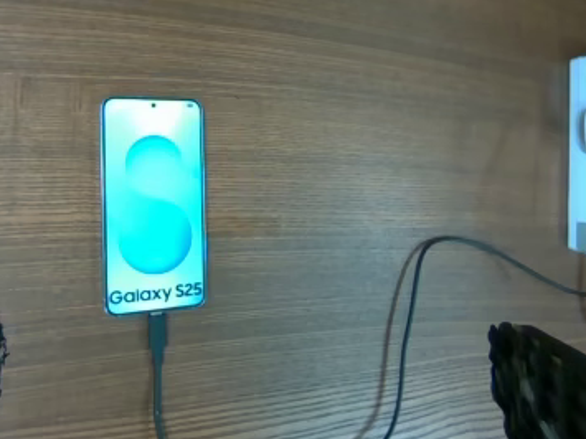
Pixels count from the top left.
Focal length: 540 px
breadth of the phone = 69 millimeters.
